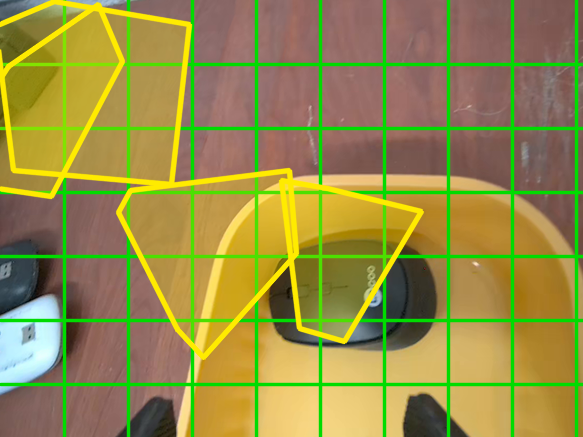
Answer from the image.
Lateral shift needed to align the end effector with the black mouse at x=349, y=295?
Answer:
right: 1.2 in
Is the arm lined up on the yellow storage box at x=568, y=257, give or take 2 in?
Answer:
no
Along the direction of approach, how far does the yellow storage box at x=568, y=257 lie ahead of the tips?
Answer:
2.2 in
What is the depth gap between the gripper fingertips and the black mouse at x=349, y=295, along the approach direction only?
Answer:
3.6 in
